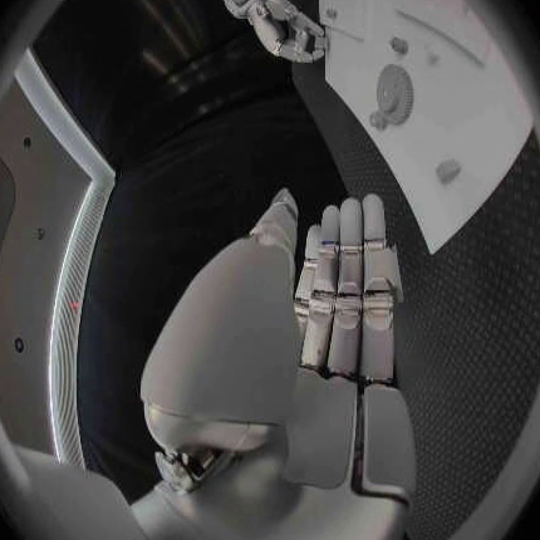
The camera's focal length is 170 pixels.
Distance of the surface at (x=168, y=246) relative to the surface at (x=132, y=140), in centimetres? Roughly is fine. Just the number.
109

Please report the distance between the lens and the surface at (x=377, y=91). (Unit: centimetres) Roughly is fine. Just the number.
15

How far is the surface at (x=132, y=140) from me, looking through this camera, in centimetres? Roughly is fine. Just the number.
107

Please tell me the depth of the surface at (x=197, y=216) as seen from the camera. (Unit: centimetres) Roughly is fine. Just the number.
87

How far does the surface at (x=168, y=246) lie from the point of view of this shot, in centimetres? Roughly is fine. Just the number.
84

